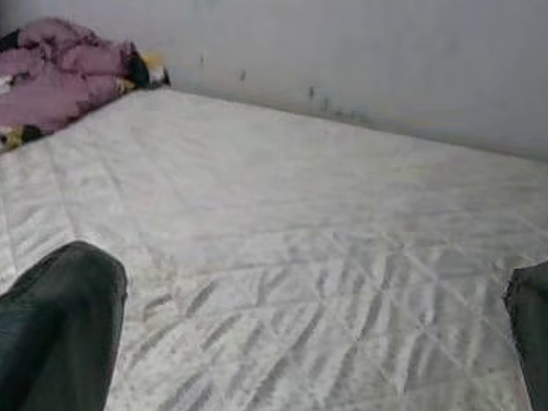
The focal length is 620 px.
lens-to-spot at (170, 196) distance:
1089 mm
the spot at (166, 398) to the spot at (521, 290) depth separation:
548 mm
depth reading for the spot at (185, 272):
873 mm
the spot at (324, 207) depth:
1090 mm
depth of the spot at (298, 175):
1208 mm
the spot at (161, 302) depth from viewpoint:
801 mm
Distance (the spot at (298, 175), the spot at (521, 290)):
1110 mm
